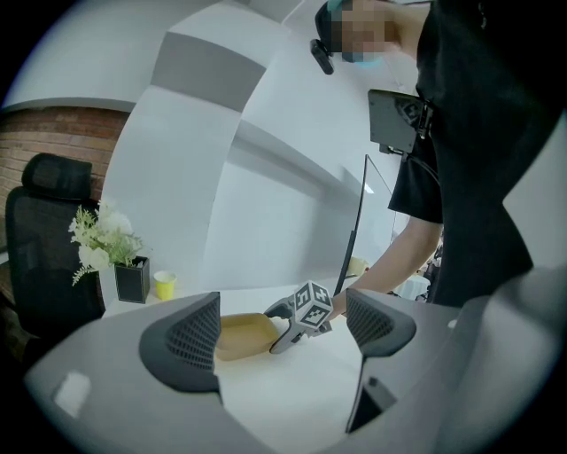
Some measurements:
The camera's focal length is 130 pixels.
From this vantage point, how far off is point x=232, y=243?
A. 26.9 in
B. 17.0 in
A. 26.9 in

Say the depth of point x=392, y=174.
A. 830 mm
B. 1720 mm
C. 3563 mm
B. 1720 mm

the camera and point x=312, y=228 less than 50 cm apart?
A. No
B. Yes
A. No

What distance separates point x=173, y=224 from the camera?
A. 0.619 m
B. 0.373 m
B. 0.373 m

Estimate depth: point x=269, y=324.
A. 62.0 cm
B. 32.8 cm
B. 32.8 cm

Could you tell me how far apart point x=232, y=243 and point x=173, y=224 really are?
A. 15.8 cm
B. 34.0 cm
B. 34.0 cm

